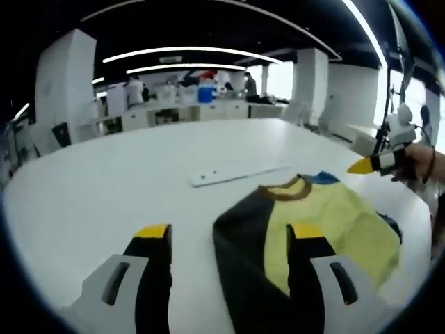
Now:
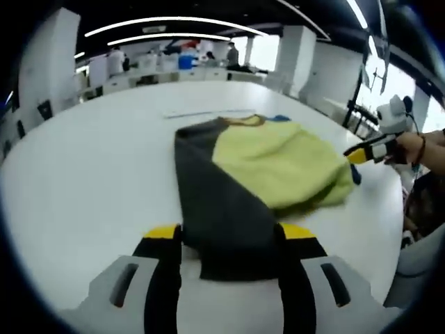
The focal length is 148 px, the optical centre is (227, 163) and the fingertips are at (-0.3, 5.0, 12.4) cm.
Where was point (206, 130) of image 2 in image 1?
[251, 215]
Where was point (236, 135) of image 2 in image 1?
[284, 219]
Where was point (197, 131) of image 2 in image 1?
[241, 217]
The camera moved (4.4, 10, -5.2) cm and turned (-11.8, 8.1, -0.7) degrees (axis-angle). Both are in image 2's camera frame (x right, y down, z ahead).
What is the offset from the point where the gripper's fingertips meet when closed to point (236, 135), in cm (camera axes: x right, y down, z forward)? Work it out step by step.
In image 1: (284, 219)
Lens distortion: too large to triangulate
Estimated depth ≈ 28.8 cm
Right of the camera ≈ 1.6 cm
Down from the camera ≈ -5.6 cm
Offset = (right, down, depth) - fingertips = (1.6, -5.6, 28.8) - (-0.3, 5.0, 12.4) = (1.9, -10.6, 16.4) cm
Would the fingertips close on that exact spot? no
